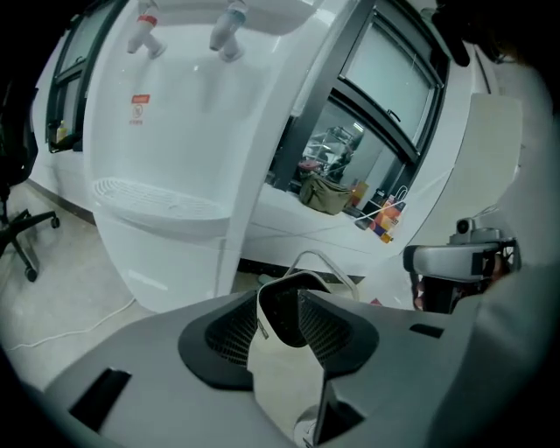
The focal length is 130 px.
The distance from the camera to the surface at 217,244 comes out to 18cm.
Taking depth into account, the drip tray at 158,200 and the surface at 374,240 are 93cm apart.
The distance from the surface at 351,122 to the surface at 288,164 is 55cm.
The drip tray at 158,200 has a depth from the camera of 13cm.
